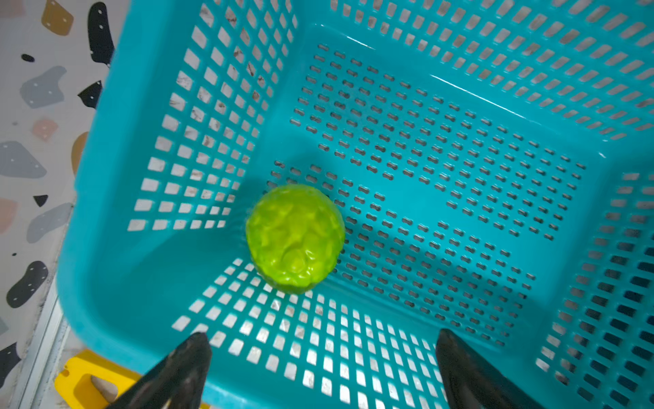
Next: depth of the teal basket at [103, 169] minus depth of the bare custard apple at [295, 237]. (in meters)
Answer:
-0.040 m.
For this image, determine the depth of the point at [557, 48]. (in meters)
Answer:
0.138 m.
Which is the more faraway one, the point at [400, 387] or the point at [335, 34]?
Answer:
The point at [335, 34].
